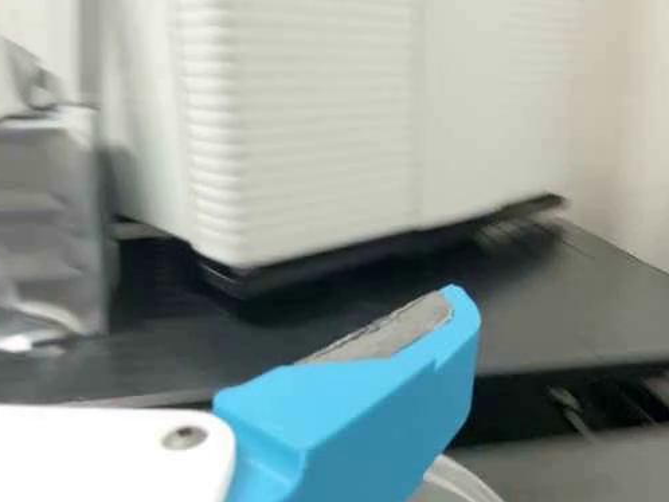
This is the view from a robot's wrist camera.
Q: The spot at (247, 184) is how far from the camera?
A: 29.0 centimeters
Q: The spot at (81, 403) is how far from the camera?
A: 26.7 centimeters
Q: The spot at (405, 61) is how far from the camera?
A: 32.6 centimeters
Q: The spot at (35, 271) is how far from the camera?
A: 31.0 centimeters
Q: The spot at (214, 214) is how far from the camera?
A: 30.0 centimeters
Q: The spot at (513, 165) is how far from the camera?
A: 41.3 centimeters
